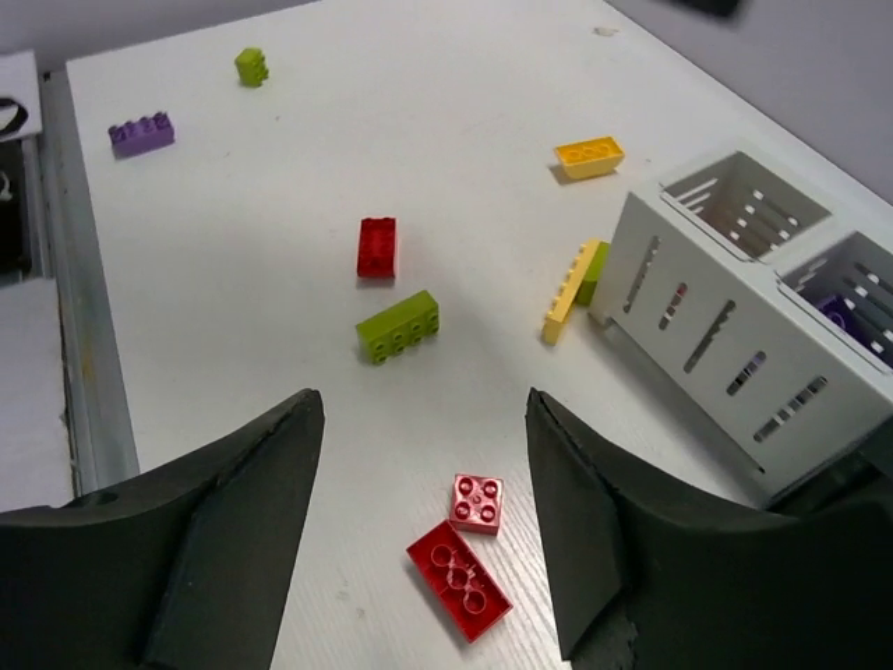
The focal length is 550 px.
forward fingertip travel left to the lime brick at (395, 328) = 7 in.
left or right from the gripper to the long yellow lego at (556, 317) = Right.
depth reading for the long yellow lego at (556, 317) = 16 in.
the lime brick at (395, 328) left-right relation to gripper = Left.
